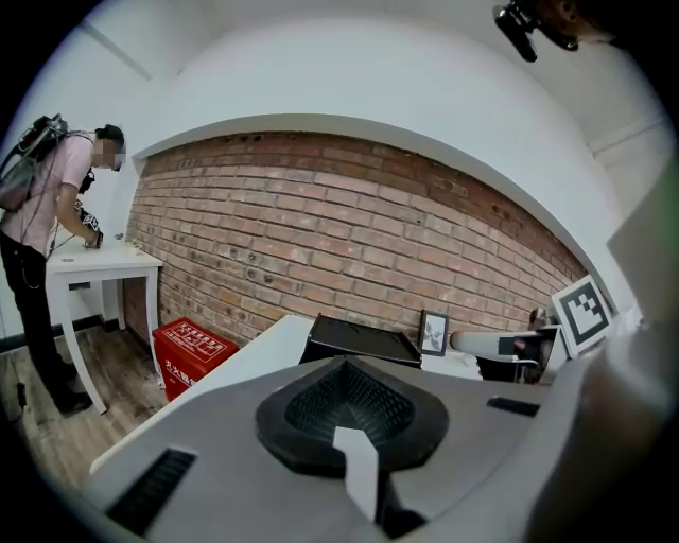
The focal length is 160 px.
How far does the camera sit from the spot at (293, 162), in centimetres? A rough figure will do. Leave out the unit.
54
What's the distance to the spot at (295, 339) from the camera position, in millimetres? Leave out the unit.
401
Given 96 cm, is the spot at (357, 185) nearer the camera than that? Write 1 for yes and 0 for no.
1
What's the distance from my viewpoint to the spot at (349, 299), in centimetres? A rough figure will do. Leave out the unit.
54
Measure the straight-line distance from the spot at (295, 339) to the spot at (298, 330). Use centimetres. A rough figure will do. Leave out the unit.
6
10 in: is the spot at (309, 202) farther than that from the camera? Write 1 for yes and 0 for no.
1
